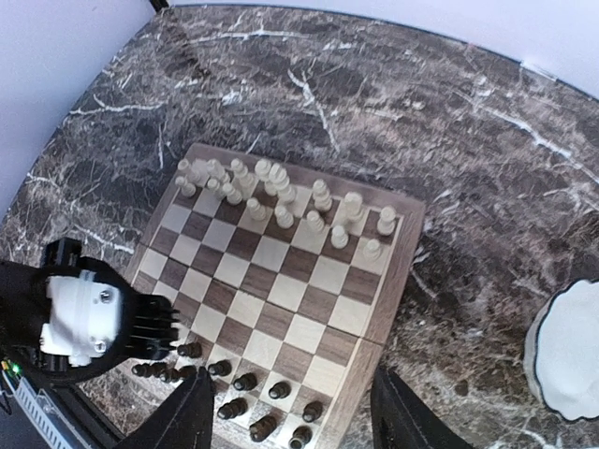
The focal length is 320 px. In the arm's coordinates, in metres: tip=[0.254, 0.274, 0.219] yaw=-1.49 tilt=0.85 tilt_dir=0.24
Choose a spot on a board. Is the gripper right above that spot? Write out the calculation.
Board: at (281, 290)
Going straight down, the gripper lands at: (331, 364)
Gap right in the picture: about -0.046 m
Gap up in the picture: about 0.069 m
Picture right, in the arm's axes = (cos(yaw), sin(yaw)) = (cos(-1.49), sin(-1.49)) = (0.081, -0.997)
Picture up, in the arm's axes = (-sin(yaw), cos(yaw)) = (0.997, 0.081)
Move = gap right * picture right + gap up * picture up = -0.046 * (0.081, -0.997) + 0.069 * (0.997, 0.081) = (0.065, 0.051) m
New position = tip + move = (0.254, 0.274) + (0.065, 0.051) = (0.319, 0.325) m
Length of the move = sqrt(0.065^2 + 0.051^2) = 0.083 m
Lined up (within 0.02 m)? 0.083 >= 0.02, so no
